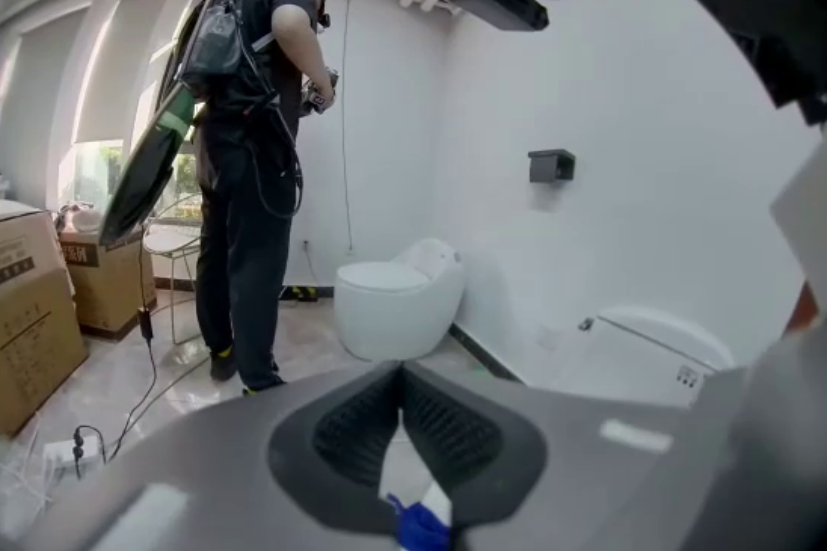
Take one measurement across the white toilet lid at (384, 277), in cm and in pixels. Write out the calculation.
Physical span ≈ 41.6 cm
Edge pixels: (340, 277), (426, 277)
Span in the image = 426 - 340 = 86 px
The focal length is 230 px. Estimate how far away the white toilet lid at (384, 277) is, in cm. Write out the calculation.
Distance from the camera = focal length * physical span / span in the image = 230 * 41.6 / 86 = 111.3 cm
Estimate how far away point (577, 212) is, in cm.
77.6
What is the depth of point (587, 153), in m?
0.719
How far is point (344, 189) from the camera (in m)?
1.635
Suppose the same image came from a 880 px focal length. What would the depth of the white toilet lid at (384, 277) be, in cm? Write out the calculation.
Distance from the camera = focal length * physical span / span in the image = 880 * 41.6 / 86 = 425.7 cm
